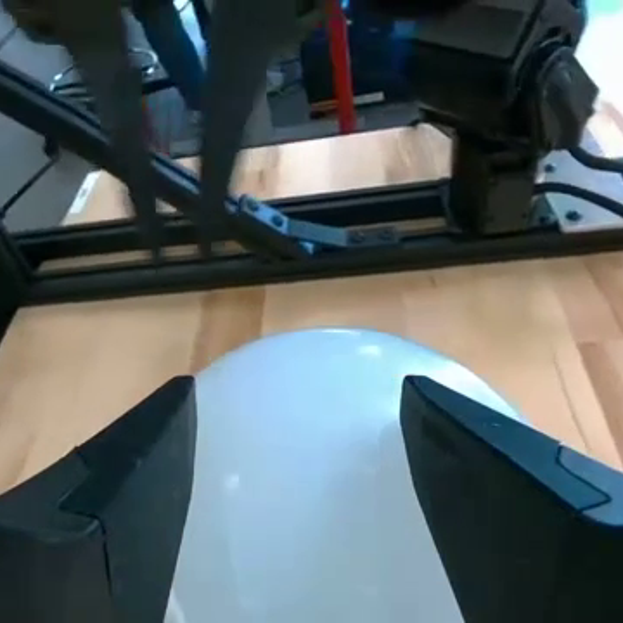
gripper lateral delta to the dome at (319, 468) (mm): right by 1
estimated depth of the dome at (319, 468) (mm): 118
